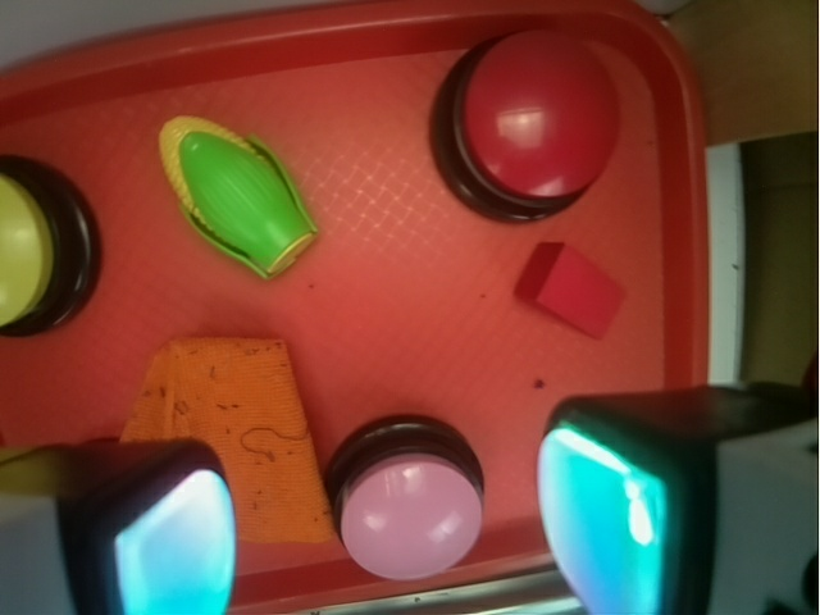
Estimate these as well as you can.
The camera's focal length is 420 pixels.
If the pink button at pixel <411, 513> tows the yellow button at pixel <27, 249> behind it, which way is the pair heading in the image, right or left?
right
In normalised coordinates running from -1 at the left edge to +1 at the right edge, is the orange cloth at pixel <226, 393>'s horizontal coordinate positive or negative?
negative
Suppose the pink button at pixel <411, 513> and the yellow button at pixel <27, 249> trade spots. Would the pink button at pixel <411, 513> then be the one farther right in the image?
no
